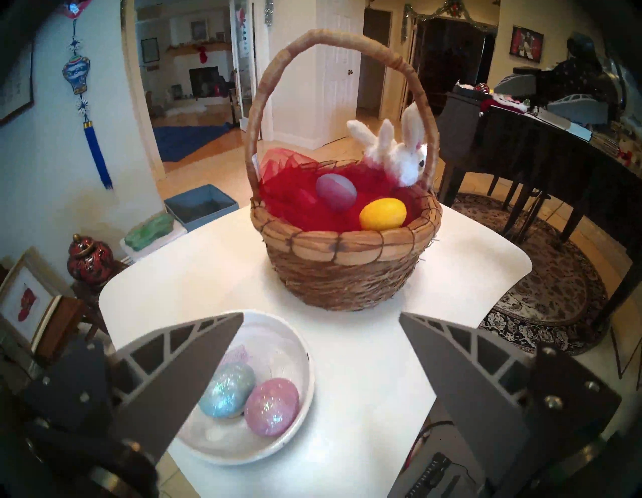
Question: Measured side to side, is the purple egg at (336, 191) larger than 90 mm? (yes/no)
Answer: no

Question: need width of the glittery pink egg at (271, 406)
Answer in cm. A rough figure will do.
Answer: 4 cm

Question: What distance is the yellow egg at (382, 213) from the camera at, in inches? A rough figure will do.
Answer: 10 in

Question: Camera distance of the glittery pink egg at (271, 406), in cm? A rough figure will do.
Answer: 18 cm

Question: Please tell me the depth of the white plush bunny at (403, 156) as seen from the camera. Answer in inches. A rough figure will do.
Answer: 12 in

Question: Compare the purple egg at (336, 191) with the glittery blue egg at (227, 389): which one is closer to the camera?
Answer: the glittery blue egg

